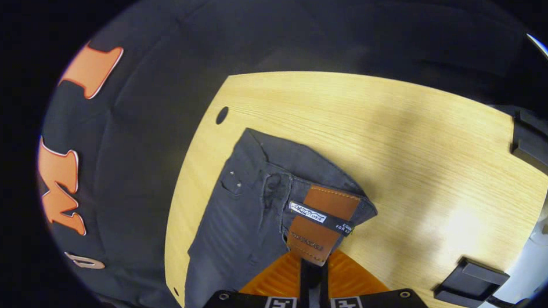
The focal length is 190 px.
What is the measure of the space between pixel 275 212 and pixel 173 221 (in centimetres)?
46.1

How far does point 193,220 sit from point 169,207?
20.4 centimetres

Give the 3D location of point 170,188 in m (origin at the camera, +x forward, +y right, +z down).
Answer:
(0.529, -0.339, 0.113)

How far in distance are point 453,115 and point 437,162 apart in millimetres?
75

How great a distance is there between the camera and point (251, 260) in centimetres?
25.1

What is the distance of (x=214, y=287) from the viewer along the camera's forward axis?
29.1 centimetres

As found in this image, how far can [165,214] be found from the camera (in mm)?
541

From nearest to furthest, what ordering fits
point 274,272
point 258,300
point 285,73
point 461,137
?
point 258,300
point 274,272
point 461,137
point 285,73

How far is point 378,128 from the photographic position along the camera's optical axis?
20.1 centimetres

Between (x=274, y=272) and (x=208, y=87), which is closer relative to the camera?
(x=274, y=272)

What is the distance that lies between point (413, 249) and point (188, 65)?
0.61 meters

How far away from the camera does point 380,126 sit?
0.20 meters

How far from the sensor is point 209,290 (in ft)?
0.98

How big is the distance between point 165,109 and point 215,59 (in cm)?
20.2

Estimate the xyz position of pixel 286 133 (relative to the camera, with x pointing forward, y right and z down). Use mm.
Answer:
(292, 19, -36)

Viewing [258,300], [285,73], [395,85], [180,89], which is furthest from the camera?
[180,89]

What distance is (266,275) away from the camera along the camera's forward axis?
88mm

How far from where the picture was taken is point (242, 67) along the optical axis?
0.52m

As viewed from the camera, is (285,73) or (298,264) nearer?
(298,264)

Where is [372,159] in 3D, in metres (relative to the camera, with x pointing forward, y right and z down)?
(0.194, 0.114, 0.005)

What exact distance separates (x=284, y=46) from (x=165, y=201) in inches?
26.91

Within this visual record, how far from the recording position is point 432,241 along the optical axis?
4.67 inches

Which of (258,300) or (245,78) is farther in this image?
(245,78)
